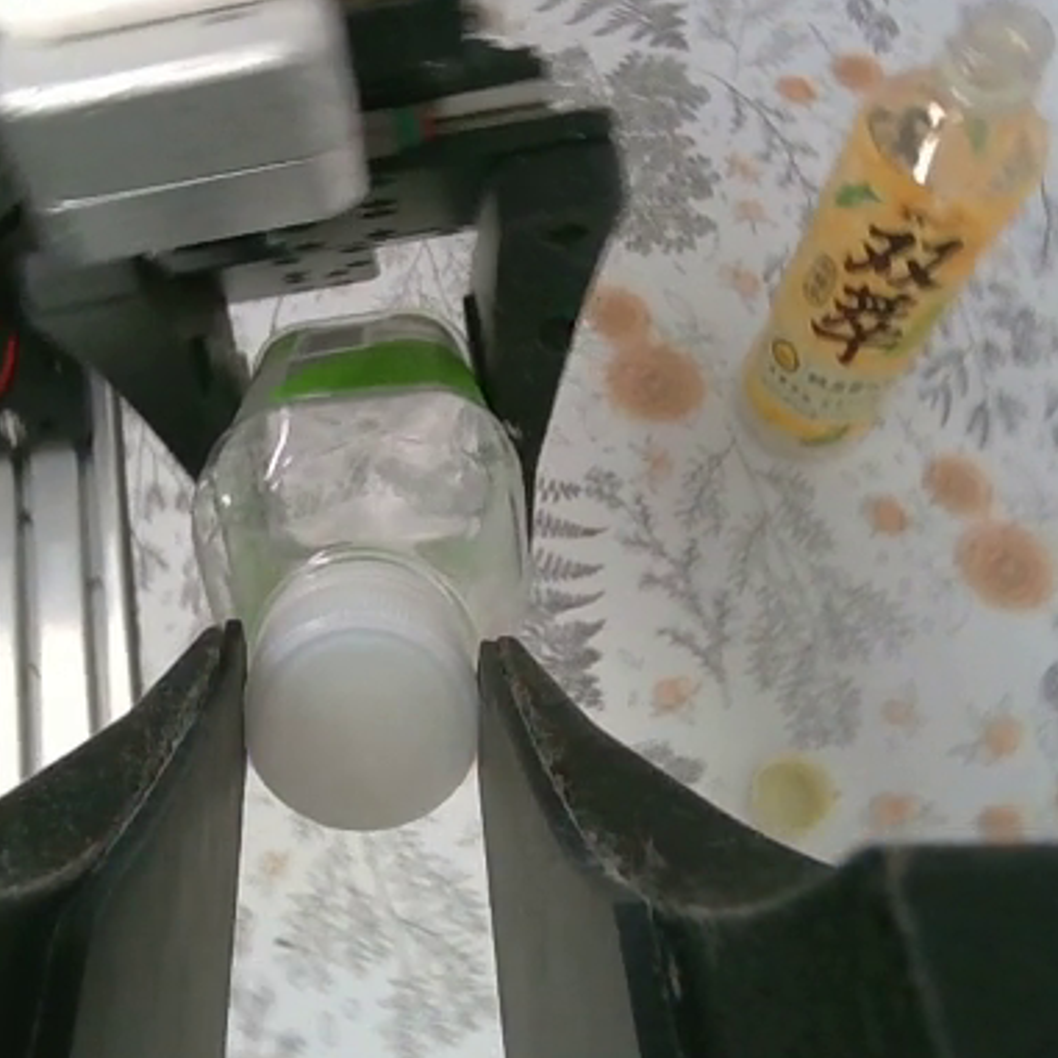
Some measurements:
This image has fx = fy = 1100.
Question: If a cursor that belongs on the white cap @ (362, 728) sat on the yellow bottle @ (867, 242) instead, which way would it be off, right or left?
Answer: Right

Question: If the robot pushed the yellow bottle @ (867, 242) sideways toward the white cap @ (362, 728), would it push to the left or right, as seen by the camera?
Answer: Left

